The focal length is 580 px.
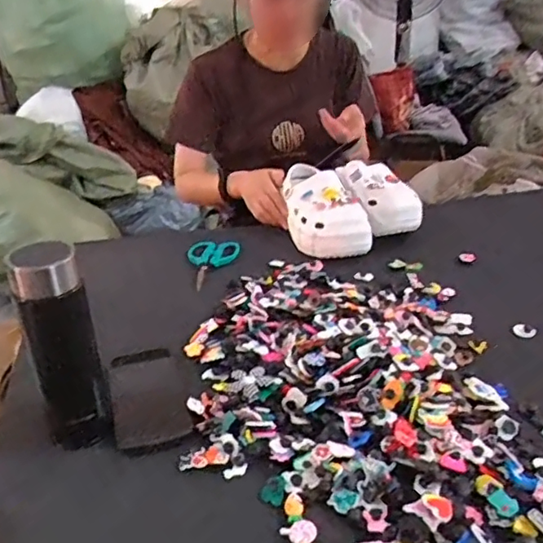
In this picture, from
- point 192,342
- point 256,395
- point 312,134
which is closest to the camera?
point 256,395

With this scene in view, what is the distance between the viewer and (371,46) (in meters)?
2.638

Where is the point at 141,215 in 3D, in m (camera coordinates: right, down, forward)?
(-0.538, -0.231, 2.405)

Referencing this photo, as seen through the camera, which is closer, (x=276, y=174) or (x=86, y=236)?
(x=276, y=174)

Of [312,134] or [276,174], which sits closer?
[276,174]

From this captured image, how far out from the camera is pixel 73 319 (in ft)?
1.844

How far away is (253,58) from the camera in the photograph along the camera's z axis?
1164 millimetres

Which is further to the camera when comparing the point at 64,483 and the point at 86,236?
the point at 86,236

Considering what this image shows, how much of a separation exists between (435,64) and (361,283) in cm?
217.3

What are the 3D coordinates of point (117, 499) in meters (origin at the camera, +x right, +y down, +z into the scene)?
(-0.139, 0.206, 0.526)

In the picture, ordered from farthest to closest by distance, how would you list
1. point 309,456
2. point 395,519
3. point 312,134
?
point 312,134 > point 309,456 > point 395,519

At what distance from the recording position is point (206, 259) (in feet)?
3.041

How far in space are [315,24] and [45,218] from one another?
64.51 inches

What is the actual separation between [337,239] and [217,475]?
0.454 metres

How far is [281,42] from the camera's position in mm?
1081

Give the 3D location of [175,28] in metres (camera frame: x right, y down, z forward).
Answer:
(-0.375, -0.949, 2.274)

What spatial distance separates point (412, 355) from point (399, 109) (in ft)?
6.096

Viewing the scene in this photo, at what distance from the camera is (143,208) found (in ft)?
7.850

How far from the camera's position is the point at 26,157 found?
2.284m

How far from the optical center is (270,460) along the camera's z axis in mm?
557

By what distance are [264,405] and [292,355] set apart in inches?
3.02

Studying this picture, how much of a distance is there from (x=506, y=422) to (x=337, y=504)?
19.9 centimetres

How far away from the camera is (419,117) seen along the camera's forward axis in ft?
7.964
